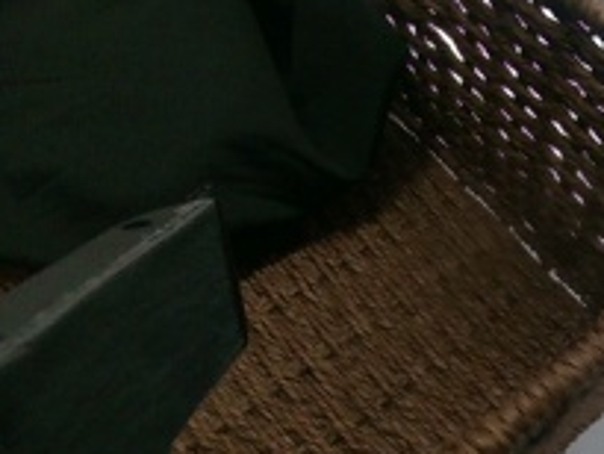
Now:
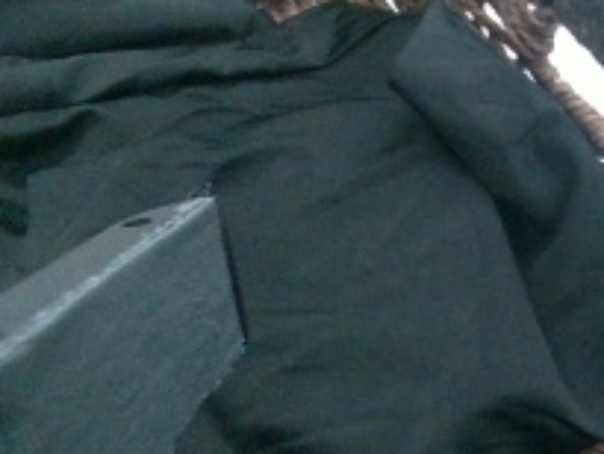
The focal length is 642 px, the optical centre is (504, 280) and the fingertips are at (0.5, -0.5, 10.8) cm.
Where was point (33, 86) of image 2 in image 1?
out of view
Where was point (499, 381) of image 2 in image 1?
[239, 121]
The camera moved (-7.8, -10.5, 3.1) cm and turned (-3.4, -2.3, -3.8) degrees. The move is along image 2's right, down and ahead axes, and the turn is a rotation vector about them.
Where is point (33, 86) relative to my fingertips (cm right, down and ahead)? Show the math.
Same point in image 1: out of view, so can't triangulate
Depth ≈ 21.2 cm
Right of the camera ≈ -15.7 cm
Down from the camera ≈ -6.5 cm
From the fingertips = (right, down, depth) − fingertips = (-15.7, -6.5, 21.2) − (0.5, -0.5, 10.8) = (-16.2, -6.0, 10.4) cm
Between the fingers? no
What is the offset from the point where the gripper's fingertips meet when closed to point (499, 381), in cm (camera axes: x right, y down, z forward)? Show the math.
Same point in image 1: (239, 121)
Lens distortion: small
Without the rotation = (239, 121) rotated by (3.4, 2.3, 3.8) degrees = (277, 66)
Parallax in y = 66 − 381 = -315 px
Pixels from centre = 66 − 280 = -214 px
Depth = (focal length × move down − pixels from centre × move ahead) ÷ parallax = (642 × (-10.5) − (-214) × 3.1) ÷ (-315) = (-6741 − (-663.4)) ÷ (-315) = -6077.6 ÷ (-315) = 19.3 cm
Right of the camera = (x − centre x) × depth ÷ focal length = (499 − 504) × 19.3 ÷ 642 = -0.2 cm
Down from the camera = (y − centre y) × depth ÷ focal length = (381 − 280) × 19.3 ÷ 642 = 3.0 cm
From the fingertips = (right, down, depth) − fingertips = (-0.2, 3.0, 19.3) − (0.5, -0.5, 10.8) = (-0.7, 3.5, 8.5) cm
Between the fingers? no
